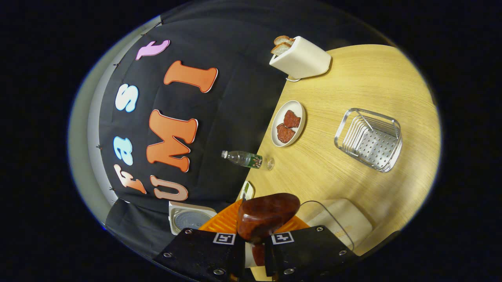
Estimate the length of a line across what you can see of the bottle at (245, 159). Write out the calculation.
True span ≈ 22.1 cm
Edge pixels: (221, 153), (273, 166)
Apparent span = sqrt((273 - 221)^2 + (166 - 153)^2) = 54 px
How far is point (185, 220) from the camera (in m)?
0.377
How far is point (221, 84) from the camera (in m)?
0.569
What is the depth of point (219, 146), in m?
0.694
